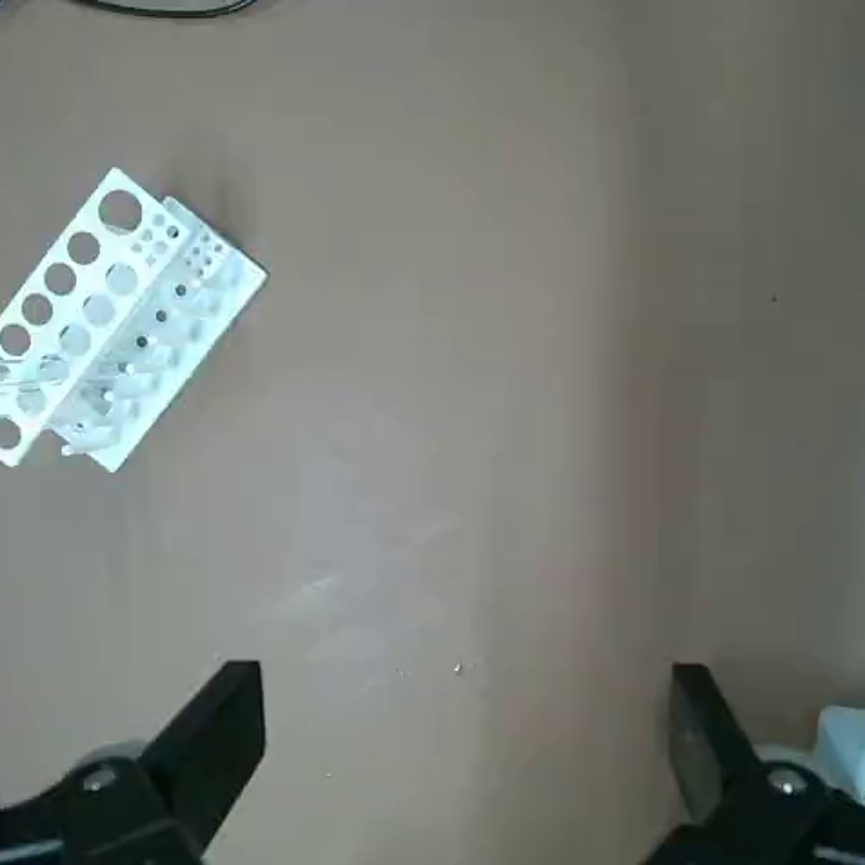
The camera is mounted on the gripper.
> Would the white perforated rack near x=135, y=291 go between two walls 30cm apart?
yep
> Could you tell me how long the white perforated rack near x=135, y=291 is in the real world? Round it. Reply in plain English.
Looks like 24cm.
